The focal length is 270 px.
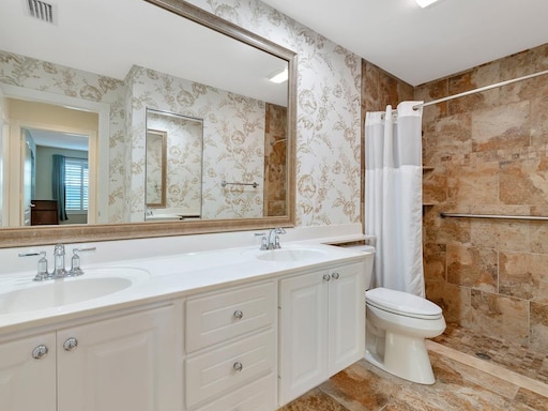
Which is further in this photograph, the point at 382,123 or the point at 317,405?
the point at 382,123

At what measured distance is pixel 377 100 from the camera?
8.14 feet

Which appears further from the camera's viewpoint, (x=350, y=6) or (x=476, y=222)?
(x=476, y=222)

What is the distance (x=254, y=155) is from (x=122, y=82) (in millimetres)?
788

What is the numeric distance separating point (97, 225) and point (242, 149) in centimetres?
87

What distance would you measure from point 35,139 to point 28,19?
1.53 ft

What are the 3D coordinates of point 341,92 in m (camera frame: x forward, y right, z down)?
(2.16, 0.52, -0.88)

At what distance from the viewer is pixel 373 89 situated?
8.00 ft

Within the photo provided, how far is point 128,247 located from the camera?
3.98 ft

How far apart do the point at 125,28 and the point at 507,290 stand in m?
3.16

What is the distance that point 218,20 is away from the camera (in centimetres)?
148

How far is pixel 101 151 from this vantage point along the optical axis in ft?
3.88

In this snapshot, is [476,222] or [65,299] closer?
[65,299]

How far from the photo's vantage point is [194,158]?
58.2 inches

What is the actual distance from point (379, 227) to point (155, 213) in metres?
1.74

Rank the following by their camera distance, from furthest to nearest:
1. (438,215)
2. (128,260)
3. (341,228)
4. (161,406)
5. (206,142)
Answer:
(438,215) > (341,228) > (206,142) > (128,260) > (161,406)

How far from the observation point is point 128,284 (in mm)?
987

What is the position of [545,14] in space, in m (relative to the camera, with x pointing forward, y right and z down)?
(1.82, 1.70, -1.20)

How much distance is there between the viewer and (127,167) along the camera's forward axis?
125cm

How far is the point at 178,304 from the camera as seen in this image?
0.87m

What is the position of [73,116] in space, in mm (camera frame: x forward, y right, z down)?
(1112, -855, -380)

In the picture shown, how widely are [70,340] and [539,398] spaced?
2342 mm

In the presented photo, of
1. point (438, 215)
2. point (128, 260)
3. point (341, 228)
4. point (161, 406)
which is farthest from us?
point (438, 215)
